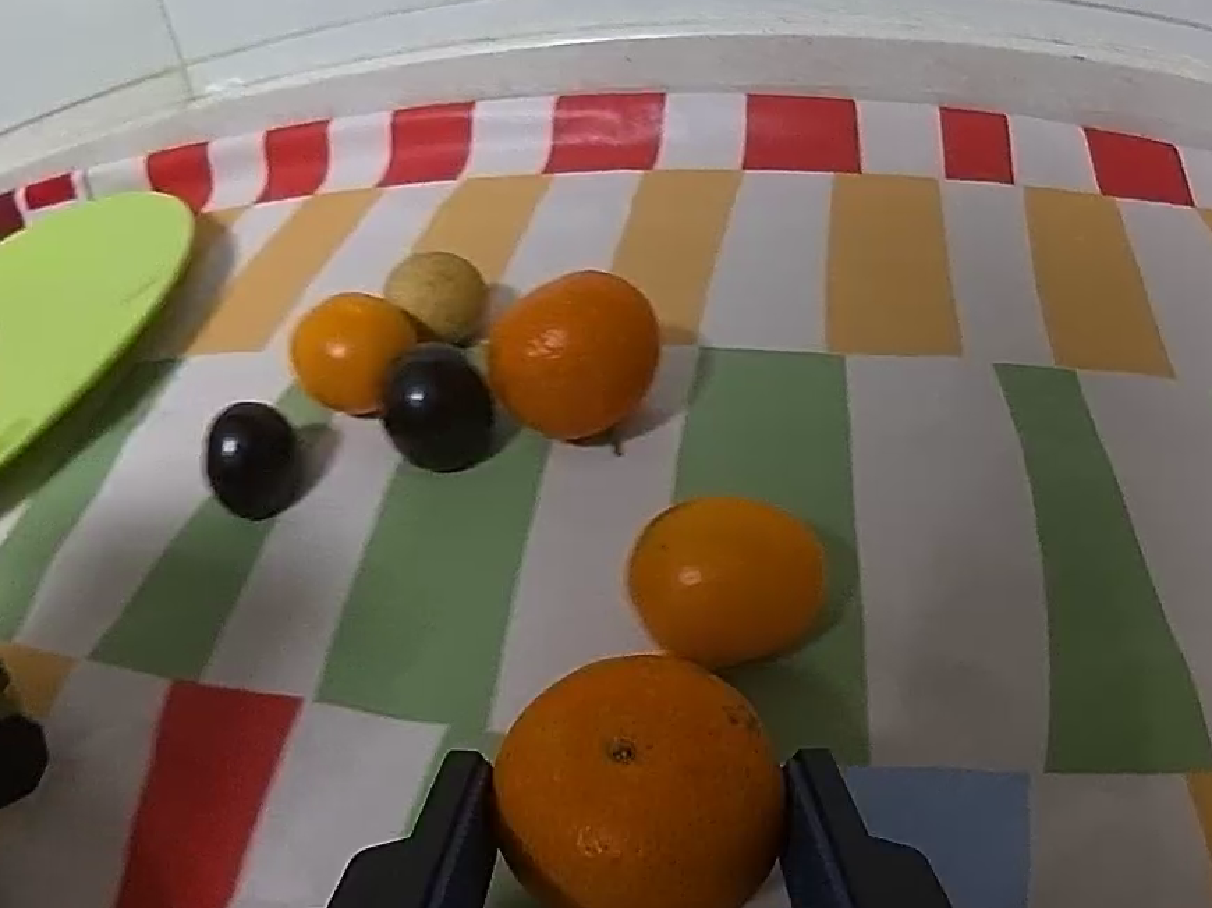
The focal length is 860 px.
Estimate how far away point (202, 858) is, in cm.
14.0
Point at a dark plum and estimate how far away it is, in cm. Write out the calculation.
Position in the image: (439, 407)
Edge pixels: (413, 350), (460, 470)
Span in the image = √((460 - 413)² + (470 - 350)²) = 129 px
Actual span ≈ 3.0 cm
Depth = focal length × actual span / span in the image = 860 × 3.0 / 129 = 20.0 cm
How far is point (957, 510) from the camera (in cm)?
17.7
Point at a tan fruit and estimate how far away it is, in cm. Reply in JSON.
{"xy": [435, 298], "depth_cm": 21.6}
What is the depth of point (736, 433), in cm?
19.9
